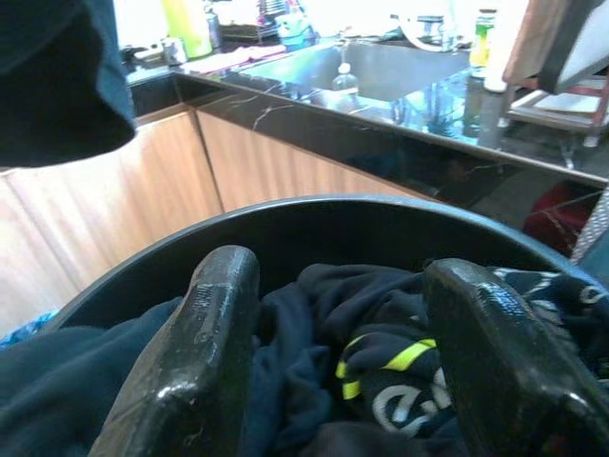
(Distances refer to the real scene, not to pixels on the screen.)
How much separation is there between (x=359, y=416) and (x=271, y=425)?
43mm

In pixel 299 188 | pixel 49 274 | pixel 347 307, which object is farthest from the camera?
pixel 49 274

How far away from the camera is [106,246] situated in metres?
1.214

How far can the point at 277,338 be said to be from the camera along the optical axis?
0.784ft

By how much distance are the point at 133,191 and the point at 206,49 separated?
51.9 centimetres

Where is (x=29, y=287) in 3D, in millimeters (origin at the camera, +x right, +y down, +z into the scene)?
(-801, 163, 1114)

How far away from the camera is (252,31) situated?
128.7 cm

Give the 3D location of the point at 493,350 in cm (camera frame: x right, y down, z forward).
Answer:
(3.2, 2.1, 6.5)

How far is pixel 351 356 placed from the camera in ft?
0.662

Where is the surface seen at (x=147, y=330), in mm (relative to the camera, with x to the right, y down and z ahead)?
(-72, 46, 175)

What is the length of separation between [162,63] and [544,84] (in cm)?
113.2

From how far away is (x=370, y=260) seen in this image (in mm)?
284

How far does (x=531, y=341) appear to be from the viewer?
63 millimetres

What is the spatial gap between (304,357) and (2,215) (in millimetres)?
1110

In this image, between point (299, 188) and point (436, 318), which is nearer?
point (436, 318)

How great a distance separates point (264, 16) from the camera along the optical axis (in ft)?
4.150

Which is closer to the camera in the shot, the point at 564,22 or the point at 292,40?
the point at 564,22

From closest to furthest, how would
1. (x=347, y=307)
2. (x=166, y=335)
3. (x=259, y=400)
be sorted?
(x=166, y=335), (x=259, y=400), (x=347, y=307)

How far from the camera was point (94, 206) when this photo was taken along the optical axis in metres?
1.138

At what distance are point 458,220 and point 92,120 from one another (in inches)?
8.53

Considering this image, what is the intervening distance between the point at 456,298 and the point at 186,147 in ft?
4.147

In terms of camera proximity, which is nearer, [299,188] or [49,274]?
[299,188]

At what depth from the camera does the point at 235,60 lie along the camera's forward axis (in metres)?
1.122
